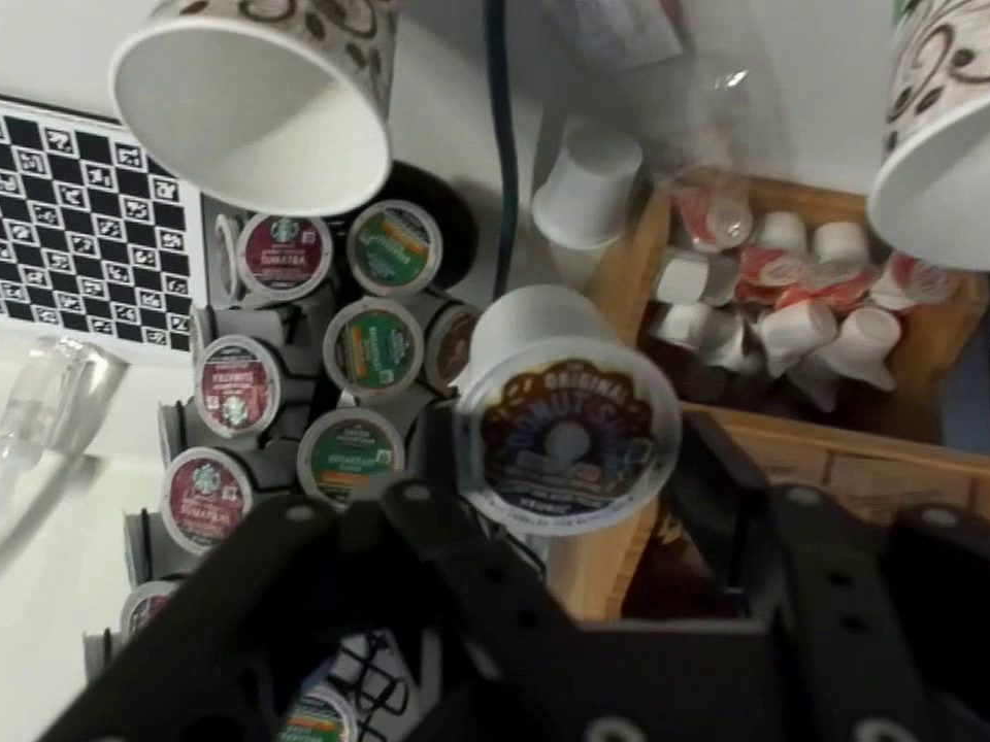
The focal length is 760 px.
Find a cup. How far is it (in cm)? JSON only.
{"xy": [251, 78], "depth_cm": 28.0}
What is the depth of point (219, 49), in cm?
26.3
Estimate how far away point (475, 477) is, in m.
0.167
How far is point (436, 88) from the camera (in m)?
0.372
